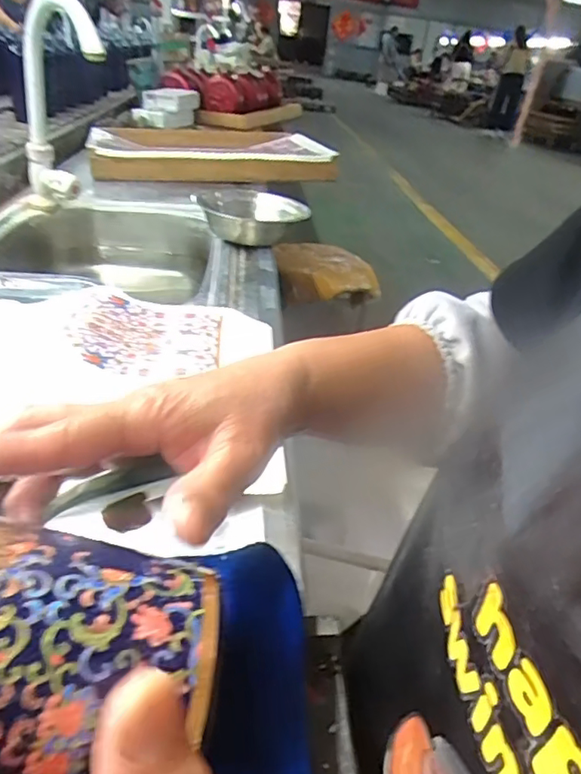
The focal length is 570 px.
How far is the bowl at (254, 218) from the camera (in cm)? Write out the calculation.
Opposite edges: (197, 203), (311, 215)
True size ~ 16.7 cm
Apparent size = sqrt((311 - 197)**2 + (215 - 203)**2) = 115 px
Depth = focal length * true size / apparent size = 570 * 16.7 / 115 = 82.8 cm
